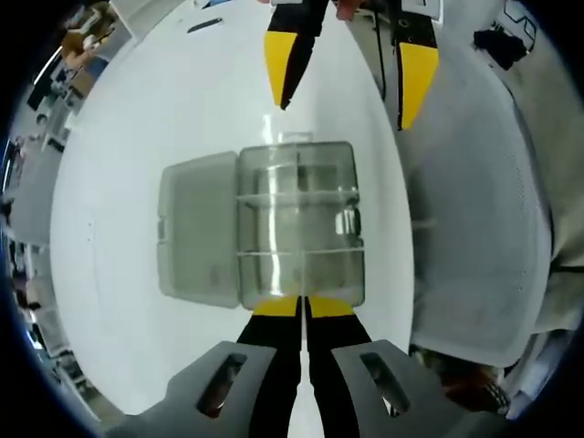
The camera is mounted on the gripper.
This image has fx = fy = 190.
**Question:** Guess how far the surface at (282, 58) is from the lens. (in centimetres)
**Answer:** In this image, the depth of the surface at (282, 58) is roughly 8.1 centimetres.

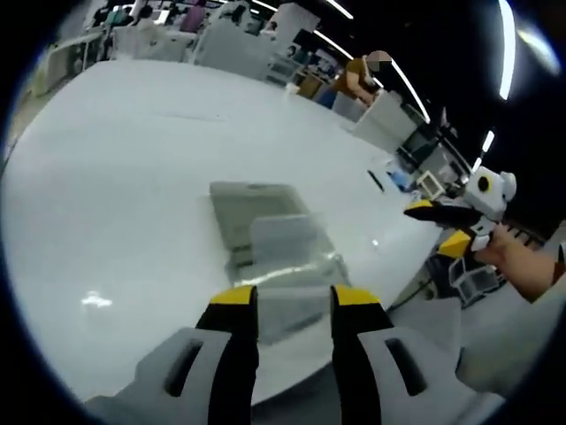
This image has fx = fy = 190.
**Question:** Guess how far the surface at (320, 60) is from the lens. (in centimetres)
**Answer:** In this image, the depth of the surface at (320, 60) is roughly 354.5 centimetres.

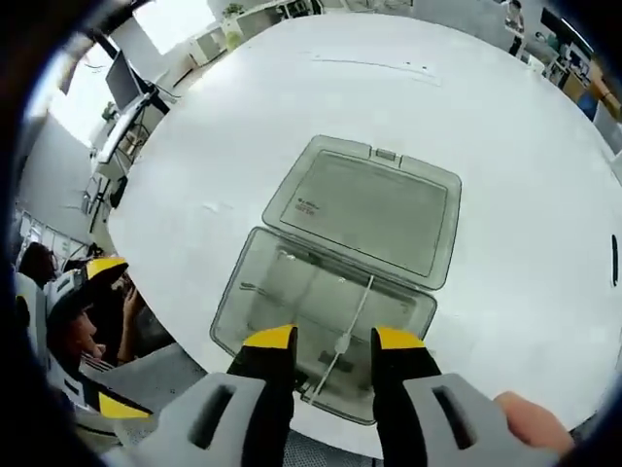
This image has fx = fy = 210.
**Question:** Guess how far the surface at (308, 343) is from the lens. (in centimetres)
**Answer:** In this image, the depth of the surface at (308, 343) is roughly 17.8 centimetres.

